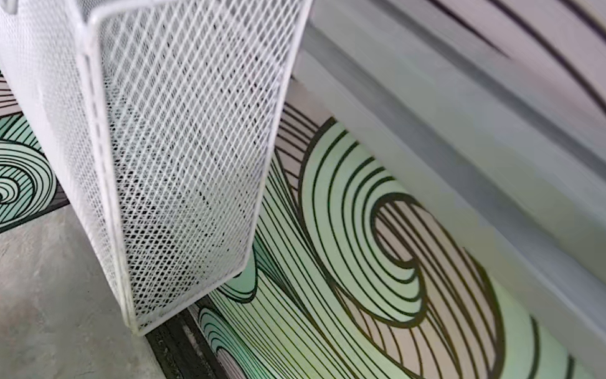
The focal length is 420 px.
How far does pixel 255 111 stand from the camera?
156 millimetres

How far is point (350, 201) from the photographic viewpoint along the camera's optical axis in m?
0.211

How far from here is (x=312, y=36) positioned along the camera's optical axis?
0.143 m

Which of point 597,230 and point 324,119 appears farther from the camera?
point 324,119

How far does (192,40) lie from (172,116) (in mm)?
24

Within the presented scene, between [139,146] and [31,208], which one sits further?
[31,208]

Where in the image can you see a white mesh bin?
(166, 138)

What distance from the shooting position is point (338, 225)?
225mm

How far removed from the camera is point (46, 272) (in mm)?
468

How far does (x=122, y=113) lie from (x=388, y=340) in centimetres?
17.7

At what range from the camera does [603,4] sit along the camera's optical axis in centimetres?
11.7

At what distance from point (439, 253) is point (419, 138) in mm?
69

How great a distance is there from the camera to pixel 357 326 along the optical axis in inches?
9.66

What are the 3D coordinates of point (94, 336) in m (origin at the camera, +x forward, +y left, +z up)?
(0.440, 0.240, -0.159)

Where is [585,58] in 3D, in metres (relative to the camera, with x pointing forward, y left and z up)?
(0.124, -0.069, 0.030)

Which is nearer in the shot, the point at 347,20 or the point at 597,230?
the point at 597,230

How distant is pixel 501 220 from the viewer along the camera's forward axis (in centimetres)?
11.9

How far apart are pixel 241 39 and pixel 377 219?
0.105 meters
